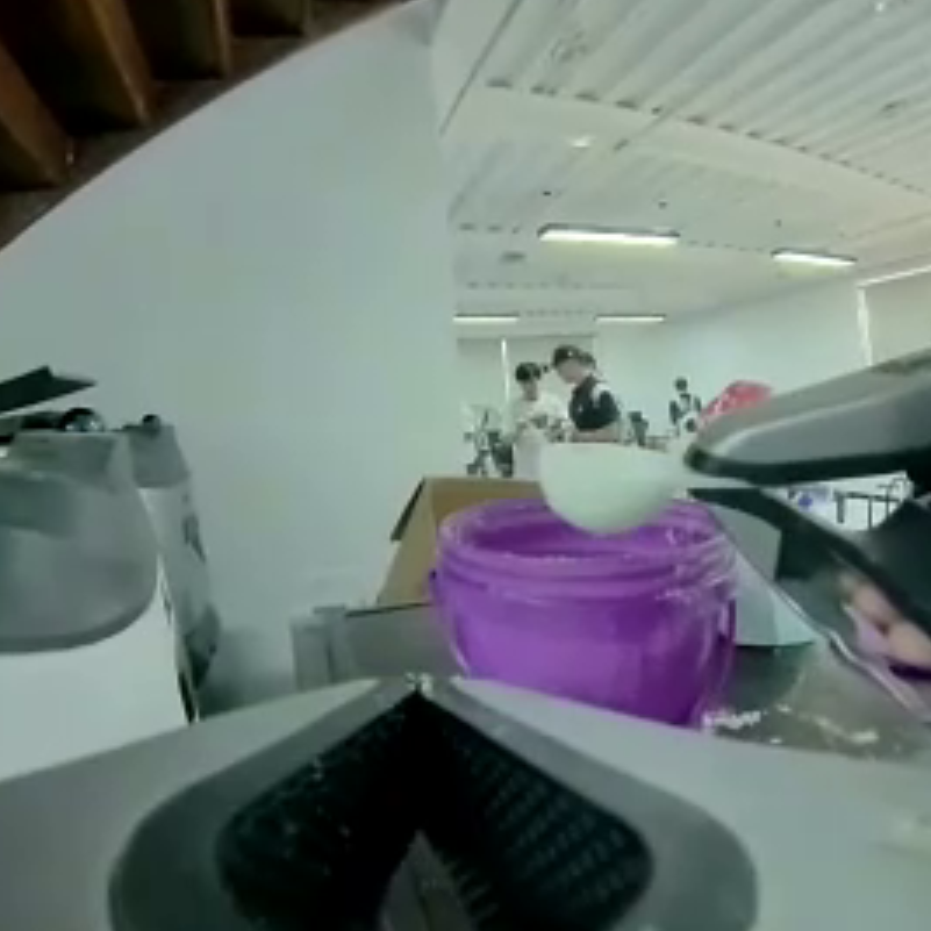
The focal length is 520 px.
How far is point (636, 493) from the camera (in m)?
0.151
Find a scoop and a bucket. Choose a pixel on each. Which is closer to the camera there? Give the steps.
Scoop: at (598, 486), depth ≈ 15.8 cm
Bucket: at (622, 622), depth ≈ 21.0 cm
Compare the depths: 15.8 < 21.0
Closer to the camera: scoop
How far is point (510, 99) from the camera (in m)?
2.236
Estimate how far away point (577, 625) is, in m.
0.214
